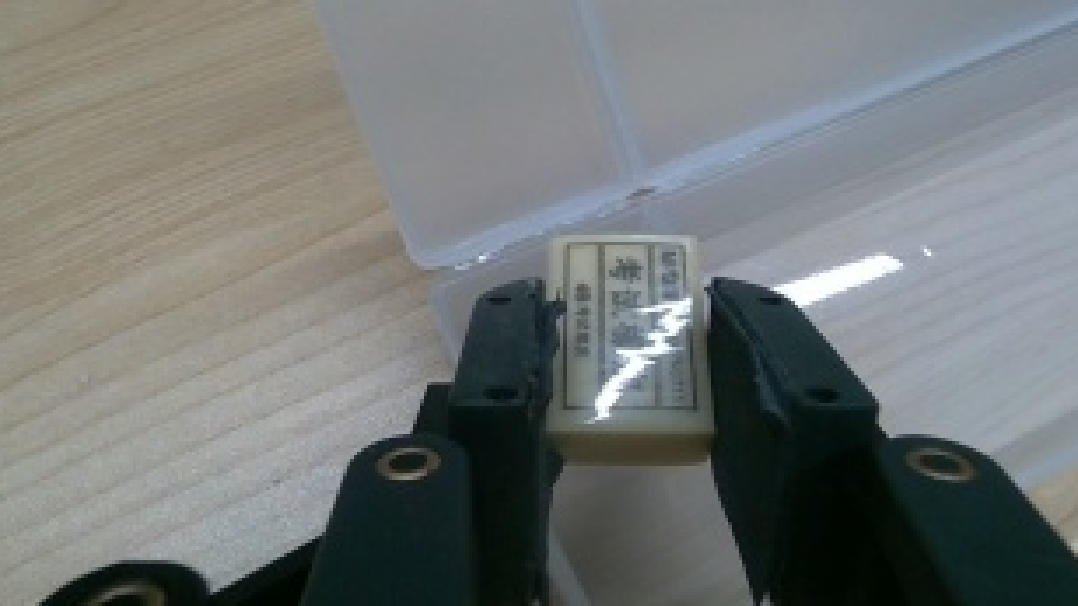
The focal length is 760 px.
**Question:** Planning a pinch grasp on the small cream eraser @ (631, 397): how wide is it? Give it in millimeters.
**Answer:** 19 mm.

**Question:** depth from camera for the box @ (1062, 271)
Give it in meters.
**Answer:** 0.150 m.

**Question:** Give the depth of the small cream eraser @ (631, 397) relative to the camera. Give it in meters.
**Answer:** 0.095 m.

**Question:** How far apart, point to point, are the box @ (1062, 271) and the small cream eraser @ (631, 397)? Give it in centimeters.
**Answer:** 10.8 cm.

